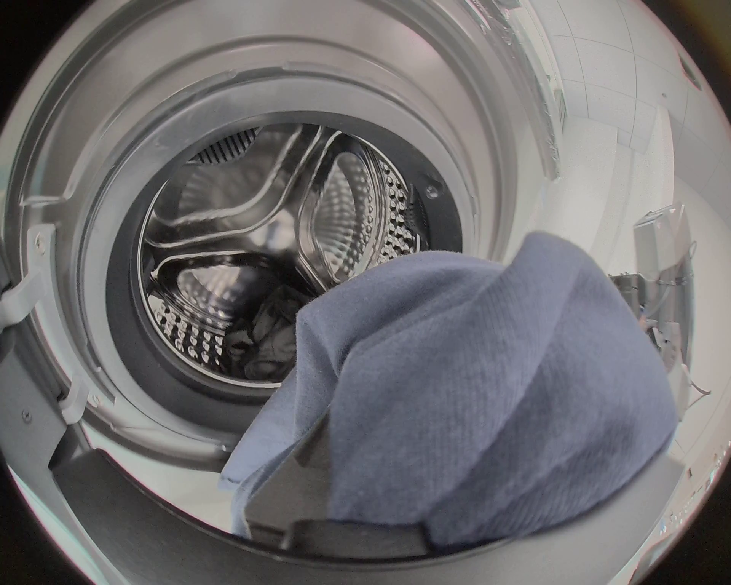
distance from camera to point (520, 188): 161 mm.
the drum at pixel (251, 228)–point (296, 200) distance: 93 mm.
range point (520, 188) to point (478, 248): 86 mm.
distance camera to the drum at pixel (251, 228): 303 mm.
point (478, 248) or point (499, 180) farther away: Point (478, 248).
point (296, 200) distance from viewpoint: 318 mm.
